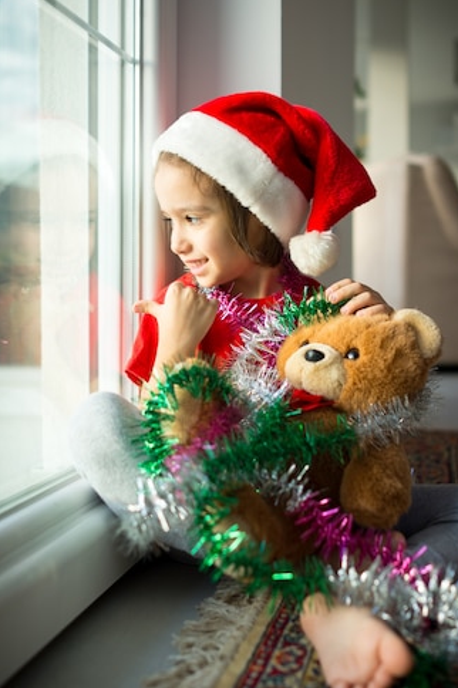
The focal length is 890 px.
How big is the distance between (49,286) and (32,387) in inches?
4.7

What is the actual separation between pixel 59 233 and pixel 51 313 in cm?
9

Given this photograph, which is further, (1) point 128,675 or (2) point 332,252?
(2) point 332,252

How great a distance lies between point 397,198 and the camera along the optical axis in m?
3.75

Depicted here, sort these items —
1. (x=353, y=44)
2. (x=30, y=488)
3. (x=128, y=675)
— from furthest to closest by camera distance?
1. (x=353, y=44)
2. (x=30, y=488)
3. (x=128, y=675)

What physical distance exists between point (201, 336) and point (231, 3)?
649 millimetres

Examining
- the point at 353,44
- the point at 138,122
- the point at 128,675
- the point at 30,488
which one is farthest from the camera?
the point at 353,44

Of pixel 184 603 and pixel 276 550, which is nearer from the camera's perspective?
pixel 276 550

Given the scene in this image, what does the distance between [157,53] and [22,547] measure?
2.40ft

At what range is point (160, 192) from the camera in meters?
1.12

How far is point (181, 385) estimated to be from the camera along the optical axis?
2.80 ft

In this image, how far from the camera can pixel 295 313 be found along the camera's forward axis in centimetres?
99

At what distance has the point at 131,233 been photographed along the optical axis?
1.25 metres

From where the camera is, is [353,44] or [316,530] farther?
[353,44]

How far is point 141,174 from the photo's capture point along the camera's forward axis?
4.13 ft

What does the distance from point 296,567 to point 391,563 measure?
90 millimetres

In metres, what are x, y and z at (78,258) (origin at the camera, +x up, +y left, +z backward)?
(0.11, 0.19, -1.10)

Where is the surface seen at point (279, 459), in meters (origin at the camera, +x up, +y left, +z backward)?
(-0.11, -0.05, -0.85)

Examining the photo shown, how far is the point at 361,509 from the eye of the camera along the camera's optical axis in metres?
0.87

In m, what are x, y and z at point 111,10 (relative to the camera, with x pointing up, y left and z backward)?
(0.44, 0.16, -1.19)

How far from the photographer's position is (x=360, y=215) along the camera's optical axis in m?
4.15

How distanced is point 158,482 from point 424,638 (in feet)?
0.91

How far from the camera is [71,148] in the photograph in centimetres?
107
